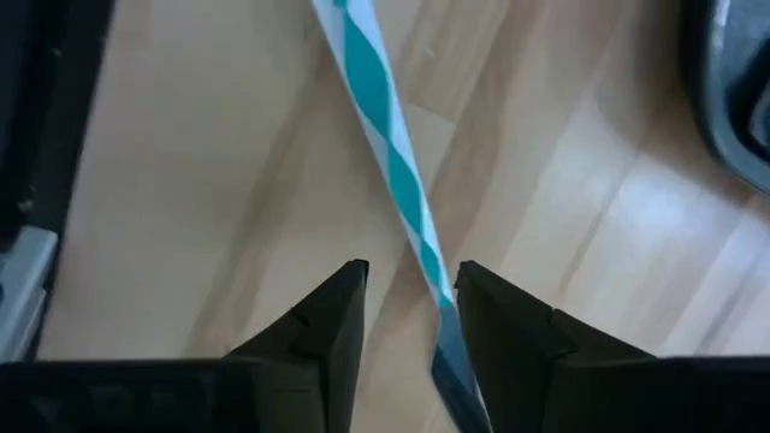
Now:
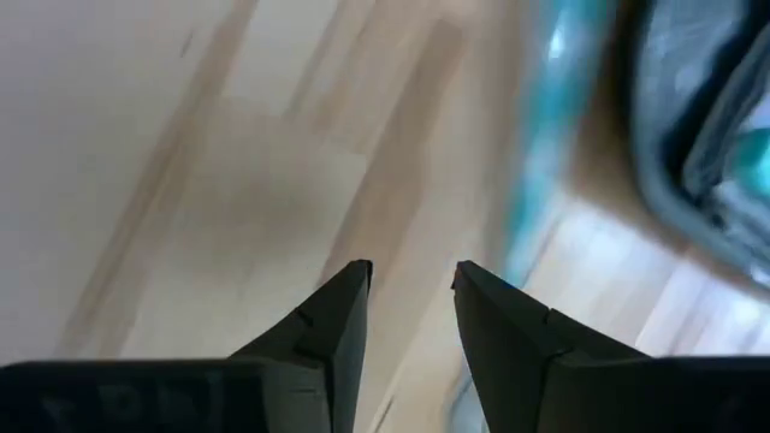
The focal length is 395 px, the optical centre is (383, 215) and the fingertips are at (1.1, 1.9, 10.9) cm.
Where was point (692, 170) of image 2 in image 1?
[760, 118]
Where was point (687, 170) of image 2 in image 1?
[755, 118]
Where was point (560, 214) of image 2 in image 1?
[625, 167]
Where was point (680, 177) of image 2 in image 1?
[748, 125]
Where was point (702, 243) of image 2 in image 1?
[767, 192]
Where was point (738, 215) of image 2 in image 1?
out of view
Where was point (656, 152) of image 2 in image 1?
[725, 99]
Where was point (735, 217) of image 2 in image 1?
out of view
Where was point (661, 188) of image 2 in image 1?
[729, 135]
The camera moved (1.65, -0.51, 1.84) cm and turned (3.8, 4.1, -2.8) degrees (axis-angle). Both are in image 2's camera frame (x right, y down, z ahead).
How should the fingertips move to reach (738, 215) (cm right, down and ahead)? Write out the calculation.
Match in image 1: out of view, so can't triangulate
Depth by eye ≈ 18.5 cm
Right of the camera ≈ 16.9 cm
Down from the camera ≈ 0.0 cm
Offset = (right, down, depth) - fingertips = (16.9, 0.0, 18.5) - (1.1, 1.9, 10.9) = (15.8, -1.9, 7.6) cm
If I closed now, would that point be between the fingertips? no
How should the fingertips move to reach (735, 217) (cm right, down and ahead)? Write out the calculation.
Match in image 1: out of view, so can't triangulate
Depth by eye ≈ 18.4 cm
Right of the camera ≈ 16.7 cm
Down from the camera ≈ 0.1 cm
Offset = (right, down, depth) - fingertips = (16.7, 0.1, 18.4) - (1.1, 1.9, 10.9) = (15.6, -1.8, 7.5) cm
If I closed now, would that point be between the fingertips? no
